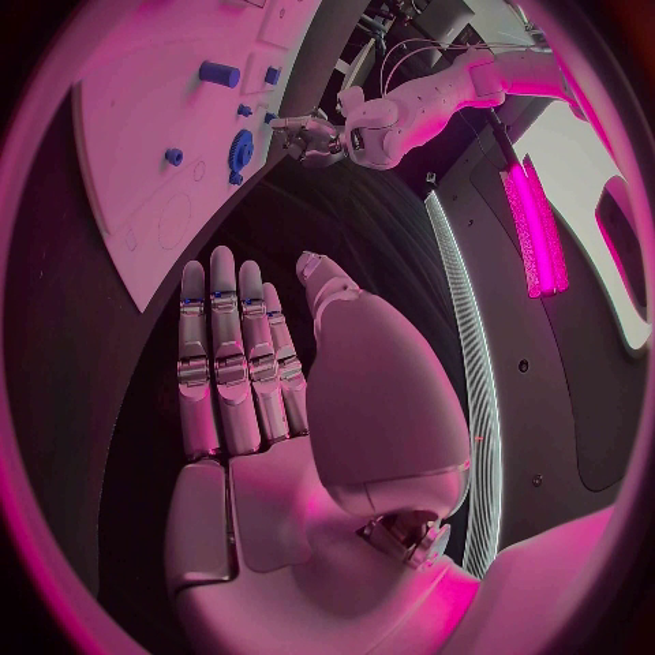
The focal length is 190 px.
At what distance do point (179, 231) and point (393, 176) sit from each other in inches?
115.25

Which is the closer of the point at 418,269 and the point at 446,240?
the point at 418,269

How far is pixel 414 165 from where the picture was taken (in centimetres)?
241.1

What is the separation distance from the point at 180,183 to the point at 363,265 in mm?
928

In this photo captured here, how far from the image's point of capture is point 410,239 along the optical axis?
1602 millimetres

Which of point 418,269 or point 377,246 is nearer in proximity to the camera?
point 377,246

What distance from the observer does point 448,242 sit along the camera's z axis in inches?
82.69

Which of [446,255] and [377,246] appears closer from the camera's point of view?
[377,246]

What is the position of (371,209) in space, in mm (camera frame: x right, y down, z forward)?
(388, -749, 1322)

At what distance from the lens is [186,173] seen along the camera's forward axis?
156 millimetres

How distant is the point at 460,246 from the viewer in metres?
1.874

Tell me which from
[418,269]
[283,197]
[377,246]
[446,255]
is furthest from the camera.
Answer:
[446,255]

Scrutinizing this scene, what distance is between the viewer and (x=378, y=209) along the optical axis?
140.5 cm

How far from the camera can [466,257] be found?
1765 mm

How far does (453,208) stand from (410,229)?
47.53 inches

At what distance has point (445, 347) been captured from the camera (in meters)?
1.326

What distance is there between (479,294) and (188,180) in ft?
7.436

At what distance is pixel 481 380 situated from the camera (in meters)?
1.293

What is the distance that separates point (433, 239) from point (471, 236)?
0.589 metres

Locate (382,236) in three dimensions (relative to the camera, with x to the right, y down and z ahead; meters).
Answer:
(0.441, -0.532, 1.254)

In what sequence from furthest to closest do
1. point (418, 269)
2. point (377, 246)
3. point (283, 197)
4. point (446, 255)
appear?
1. point (446, 255)
2. point (418, 269)
3. point (377, 246)
4. point (283, 197)

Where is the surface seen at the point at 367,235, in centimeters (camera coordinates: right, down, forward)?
(29.2, -47.9, 112.7)

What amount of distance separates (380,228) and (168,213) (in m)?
1.372
